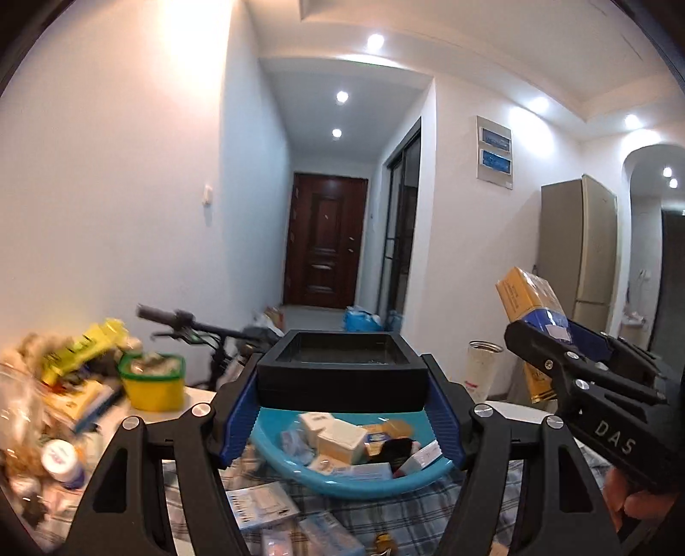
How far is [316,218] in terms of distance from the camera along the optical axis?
13.268ft

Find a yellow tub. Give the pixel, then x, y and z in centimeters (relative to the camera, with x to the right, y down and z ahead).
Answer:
(154,381), at (-33.3, 16.4, 36.0)

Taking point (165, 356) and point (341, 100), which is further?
point (341, 100)

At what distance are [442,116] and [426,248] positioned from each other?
0.93m

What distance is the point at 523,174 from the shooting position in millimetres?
1469

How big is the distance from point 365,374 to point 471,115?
200.5cm

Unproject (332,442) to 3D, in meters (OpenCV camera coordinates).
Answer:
(-0.015, 0.226, 0.341)

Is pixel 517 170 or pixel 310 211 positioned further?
pixel 310 211

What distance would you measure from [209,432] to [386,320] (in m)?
2.89

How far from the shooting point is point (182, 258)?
3.305 ft

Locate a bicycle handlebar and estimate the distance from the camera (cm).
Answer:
(171, 319), 54.1 cm

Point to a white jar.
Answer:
(60, 460)

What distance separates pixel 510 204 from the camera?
1.51m

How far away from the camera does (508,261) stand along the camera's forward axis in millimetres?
1578

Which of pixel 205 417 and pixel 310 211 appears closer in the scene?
pixel 205 417

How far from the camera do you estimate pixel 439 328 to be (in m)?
1.64

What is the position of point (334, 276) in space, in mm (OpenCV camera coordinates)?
(-124, -211, 4221)

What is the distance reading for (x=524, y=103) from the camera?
133.3 centimetres

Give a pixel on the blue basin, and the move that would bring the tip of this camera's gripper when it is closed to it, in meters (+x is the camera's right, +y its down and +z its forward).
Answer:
[350,484], offset (0.009, 0.170, 0.090)

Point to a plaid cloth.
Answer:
(398, 526)

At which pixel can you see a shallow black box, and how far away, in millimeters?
(343, 372), 98 millimeters

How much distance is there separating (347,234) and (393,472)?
3.98 m

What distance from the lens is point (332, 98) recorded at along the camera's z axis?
1.96m
